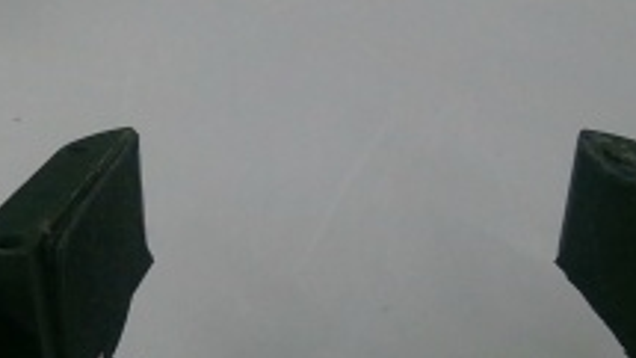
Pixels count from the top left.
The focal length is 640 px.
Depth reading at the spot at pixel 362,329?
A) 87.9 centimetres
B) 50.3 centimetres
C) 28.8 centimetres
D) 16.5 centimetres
D
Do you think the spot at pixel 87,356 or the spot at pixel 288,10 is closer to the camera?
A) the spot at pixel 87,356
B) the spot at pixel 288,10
A
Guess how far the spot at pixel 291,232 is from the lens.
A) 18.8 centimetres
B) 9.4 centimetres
A
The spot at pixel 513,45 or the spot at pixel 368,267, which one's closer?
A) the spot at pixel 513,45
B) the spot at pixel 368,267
B
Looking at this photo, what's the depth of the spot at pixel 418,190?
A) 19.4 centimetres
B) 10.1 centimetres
A
